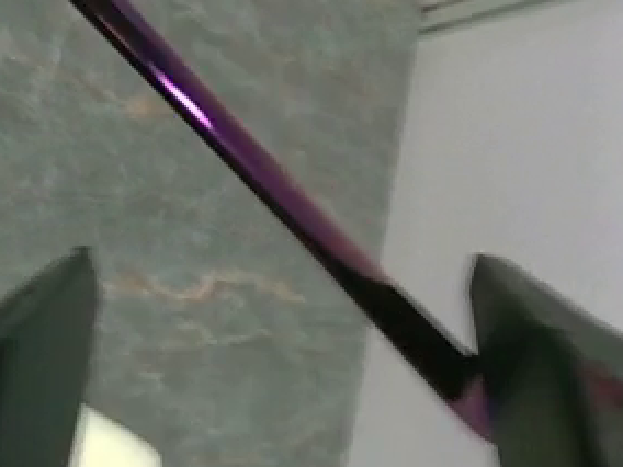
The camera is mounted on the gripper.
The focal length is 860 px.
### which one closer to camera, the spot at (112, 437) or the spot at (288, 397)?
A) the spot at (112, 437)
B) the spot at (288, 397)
A)

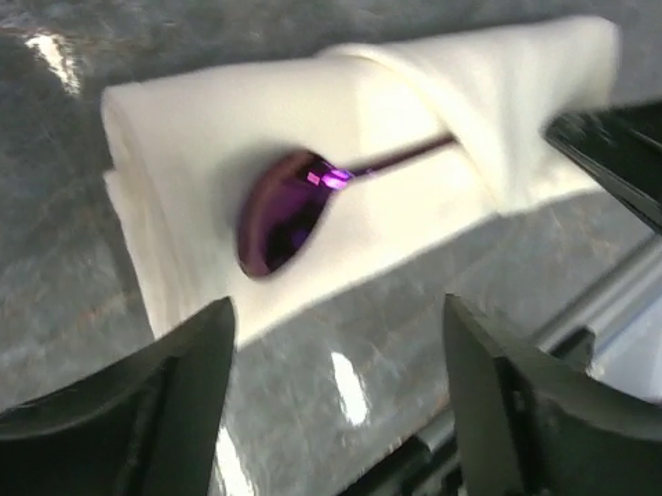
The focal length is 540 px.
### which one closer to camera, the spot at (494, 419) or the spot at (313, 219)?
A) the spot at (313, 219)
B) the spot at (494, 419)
B)

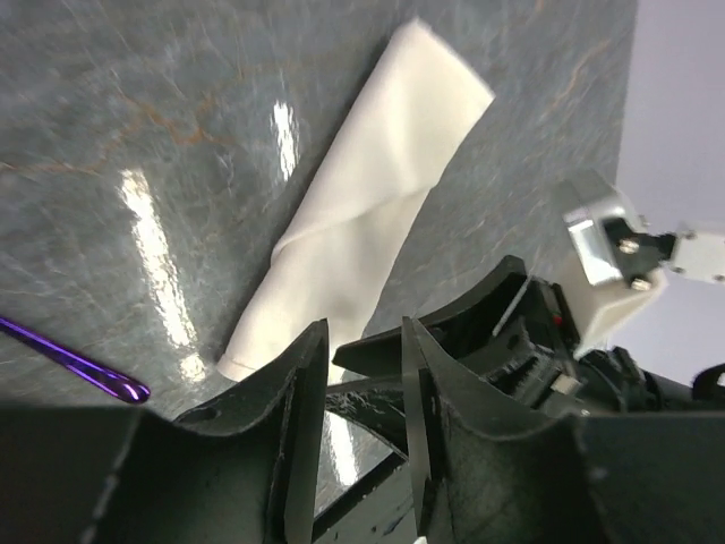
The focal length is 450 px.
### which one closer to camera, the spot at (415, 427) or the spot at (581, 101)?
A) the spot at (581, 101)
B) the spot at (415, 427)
B)

